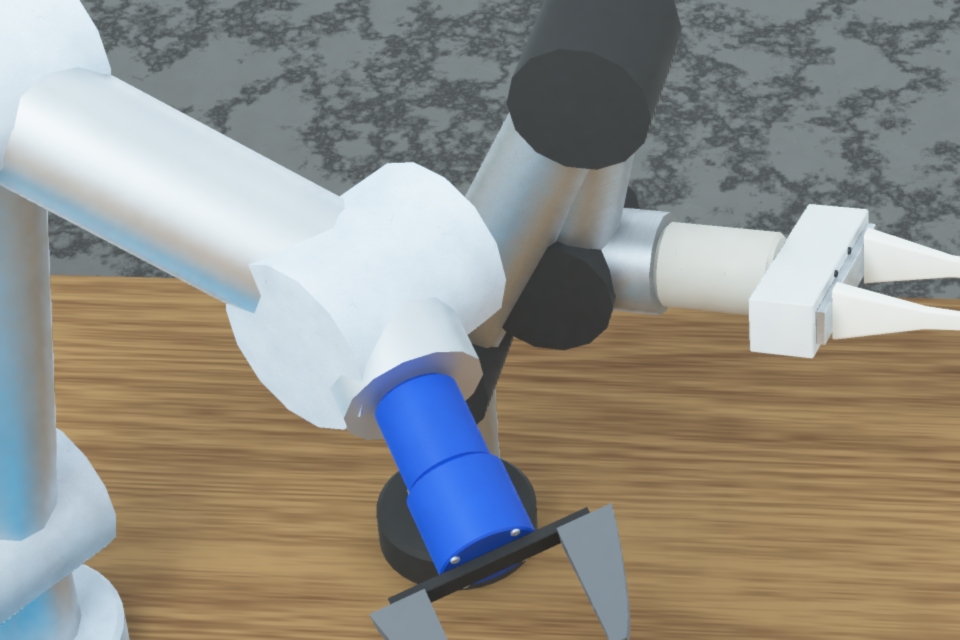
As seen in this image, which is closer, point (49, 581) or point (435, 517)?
point (435, 517)

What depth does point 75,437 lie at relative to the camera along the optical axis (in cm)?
194.6

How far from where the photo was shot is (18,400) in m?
1.54

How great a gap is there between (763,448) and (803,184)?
1.79 m

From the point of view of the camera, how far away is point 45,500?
1637 millimetres

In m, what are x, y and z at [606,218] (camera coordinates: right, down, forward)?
(0.079, -0.064, 1.618)

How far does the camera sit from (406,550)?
5.878 feet

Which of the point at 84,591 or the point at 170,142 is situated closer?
the point at 170,142

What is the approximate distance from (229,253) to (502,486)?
194 mm

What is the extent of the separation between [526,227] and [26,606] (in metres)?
0.42

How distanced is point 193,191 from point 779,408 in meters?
0.69

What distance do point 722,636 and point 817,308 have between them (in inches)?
11.68

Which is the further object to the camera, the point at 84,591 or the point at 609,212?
the point at 84,591

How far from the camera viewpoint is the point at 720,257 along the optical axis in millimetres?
1621

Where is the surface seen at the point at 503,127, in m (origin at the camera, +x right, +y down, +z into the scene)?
(0.014, -0.118, 1.584)

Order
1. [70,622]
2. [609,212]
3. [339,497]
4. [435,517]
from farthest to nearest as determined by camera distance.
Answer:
[339,497] → [70,622] → [609,212] → [435,517]

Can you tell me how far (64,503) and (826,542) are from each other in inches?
21.17

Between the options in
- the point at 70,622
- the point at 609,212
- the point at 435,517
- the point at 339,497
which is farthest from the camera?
the point at 339,497

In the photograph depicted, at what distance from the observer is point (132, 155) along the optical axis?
4.486 feet

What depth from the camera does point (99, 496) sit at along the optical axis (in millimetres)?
1680

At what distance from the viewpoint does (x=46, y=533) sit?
65.17 inches

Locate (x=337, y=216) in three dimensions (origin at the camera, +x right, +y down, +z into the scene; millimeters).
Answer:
(-77, -56, 1394)

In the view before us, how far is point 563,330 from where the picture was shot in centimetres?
166.6
